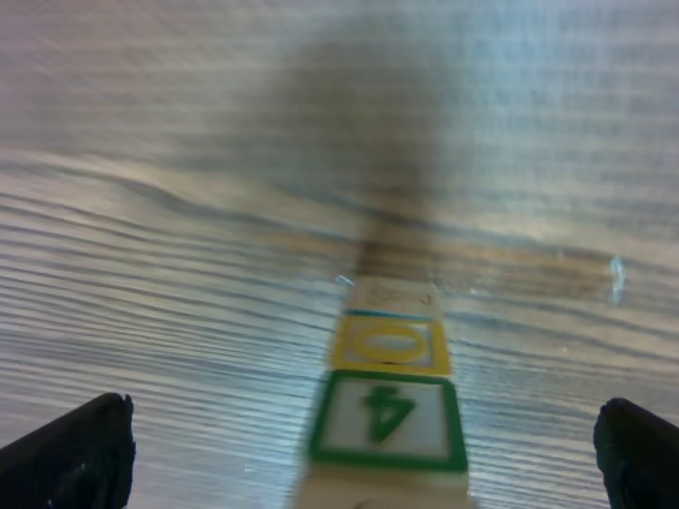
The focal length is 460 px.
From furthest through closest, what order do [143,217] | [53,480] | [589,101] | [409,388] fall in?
[143,217]
[589,101]
[409,388]
[53,480]

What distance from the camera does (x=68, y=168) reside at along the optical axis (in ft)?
0.549

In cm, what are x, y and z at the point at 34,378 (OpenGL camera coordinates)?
(-12.3, -5.0, -19.6)

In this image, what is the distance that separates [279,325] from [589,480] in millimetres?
137

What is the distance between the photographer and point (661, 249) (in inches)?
5.72

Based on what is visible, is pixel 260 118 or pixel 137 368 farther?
pixel 137 368

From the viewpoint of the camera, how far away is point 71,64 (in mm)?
157

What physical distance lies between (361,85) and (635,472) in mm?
124

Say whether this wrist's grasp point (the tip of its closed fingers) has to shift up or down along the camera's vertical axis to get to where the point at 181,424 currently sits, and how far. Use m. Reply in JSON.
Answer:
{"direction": "down", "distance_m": 0.035}

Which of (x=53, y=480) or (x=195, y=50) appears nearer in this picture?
(x=53, y=480)

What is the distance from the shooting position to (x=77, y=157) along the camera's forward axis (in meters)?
0.166

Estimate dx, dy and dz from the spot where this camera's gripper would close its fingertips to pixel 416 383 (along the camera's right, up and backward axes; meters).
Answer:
(0.009, 0.006, -0.005)

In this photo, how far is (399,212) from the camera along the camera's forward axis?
155 millimetres

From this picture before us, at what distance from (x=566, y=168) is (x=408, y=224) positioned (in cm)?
5.4

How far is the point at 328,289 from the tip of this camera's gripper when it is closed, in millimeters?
76

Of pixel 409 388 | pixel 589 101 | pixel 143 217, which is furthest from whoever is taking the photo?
pixel 143 217

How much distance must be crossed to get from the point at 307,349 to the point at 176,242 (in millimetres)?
62

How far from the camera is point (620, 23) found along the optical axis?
129 millimetres

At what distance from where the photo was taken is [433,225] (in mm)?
154

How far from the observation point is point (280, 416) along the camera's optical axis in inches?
7.28

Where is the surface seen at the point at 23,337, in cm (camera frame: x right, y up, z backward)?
(-12.4, -3.3, -19.1)

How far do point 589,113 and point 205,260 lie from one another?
138mm

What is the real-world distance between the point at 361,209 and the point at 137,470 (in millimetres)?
150

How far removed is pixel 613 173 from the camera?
0.462 ft

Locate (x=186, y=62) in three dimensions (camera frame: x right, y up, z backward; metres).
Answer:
(-0.049, 0.062, -0.151)

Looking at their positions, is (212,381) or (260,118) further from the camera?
(212,381)

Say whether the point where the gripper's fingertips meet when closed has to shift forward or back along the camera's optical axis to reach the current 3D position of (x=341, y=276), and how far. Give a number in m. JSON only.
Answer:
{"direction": "forward", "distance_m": 0.070}
